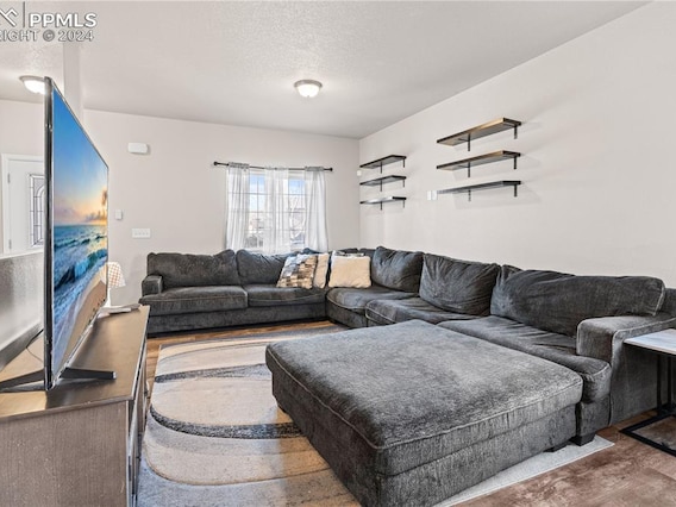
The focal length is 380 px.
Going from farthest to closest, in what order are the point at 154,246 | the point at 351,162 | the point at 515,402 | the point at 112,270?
the point at 351,162 → the point at 154,246 → the point at 112,270 → the point at 515,402

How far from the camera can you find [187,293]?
13.0 feet

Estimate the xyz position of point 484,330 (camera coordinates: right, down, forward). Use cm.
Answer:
(97, 51, 255)

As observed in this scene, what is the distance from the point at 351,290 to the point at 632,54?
118 inches

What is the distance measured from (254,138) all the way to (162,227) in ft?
5.52

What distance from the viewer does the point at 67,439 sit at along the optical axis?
0.96 metres

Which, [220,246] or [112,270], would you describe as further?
[220,246]

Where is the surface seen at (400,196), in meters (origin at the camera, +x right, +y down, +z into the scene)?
(0.80, -0.72, 4.90)

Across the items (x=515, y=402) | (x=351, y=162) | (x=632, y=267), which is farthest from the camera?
(x=351, y=162)

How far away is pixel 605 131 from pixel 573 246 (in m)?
0.84

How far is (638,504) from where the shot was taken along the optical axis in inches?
60.3

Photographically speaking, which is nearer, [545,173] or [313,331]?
[545,173]

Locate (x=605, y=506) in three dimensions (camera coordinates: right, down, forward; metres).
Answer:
(1.04, 0.98, 1.51)

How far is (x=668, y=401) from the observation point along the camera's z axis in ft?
7.46

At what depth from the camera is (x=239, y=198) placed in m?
5.03

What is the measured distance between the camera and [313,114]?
15.0 feet

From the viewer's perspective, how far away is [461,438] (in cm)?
146

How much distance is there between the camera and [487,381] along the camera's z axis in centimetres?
166

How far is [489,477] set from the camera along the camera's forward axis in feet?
5.41

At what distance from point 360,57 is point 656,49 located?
1.95 metres

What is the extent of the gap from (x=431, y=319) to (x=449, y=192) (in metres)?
1.64

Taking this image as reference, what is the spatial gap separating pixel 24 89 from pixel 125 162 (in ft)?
3.66

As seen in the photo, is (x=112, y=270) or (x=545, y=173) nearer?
(x=545, y=173)
